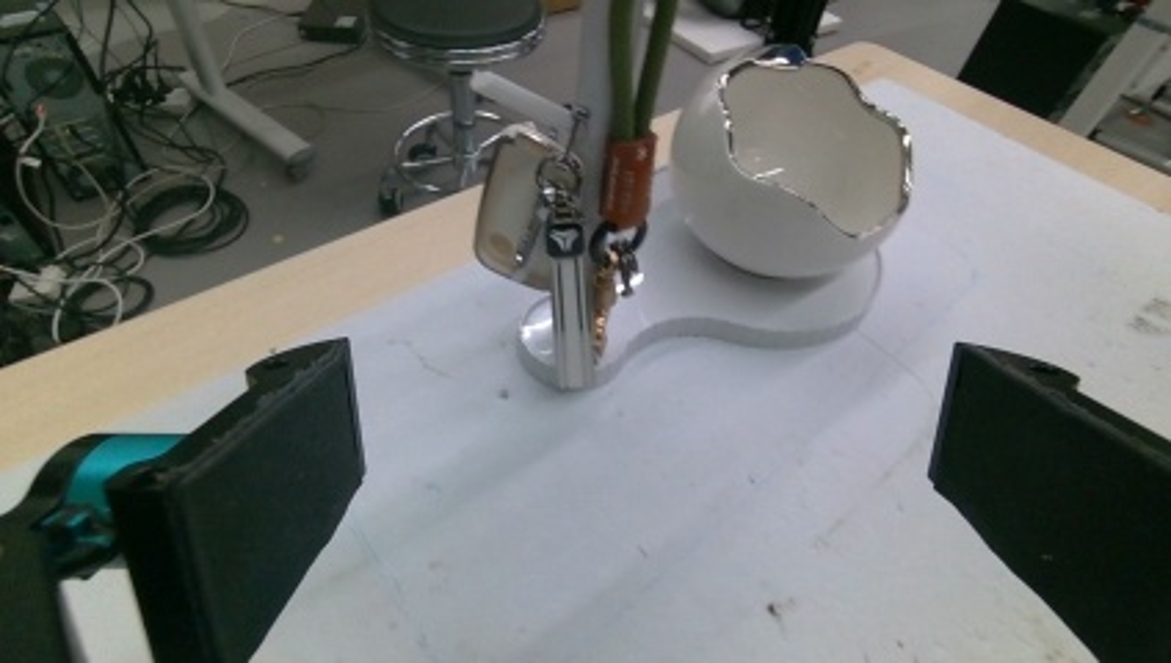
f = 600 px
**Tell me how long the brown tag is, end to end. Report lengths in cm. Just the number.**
3

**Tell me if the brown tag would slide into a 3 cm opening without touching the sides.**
yes

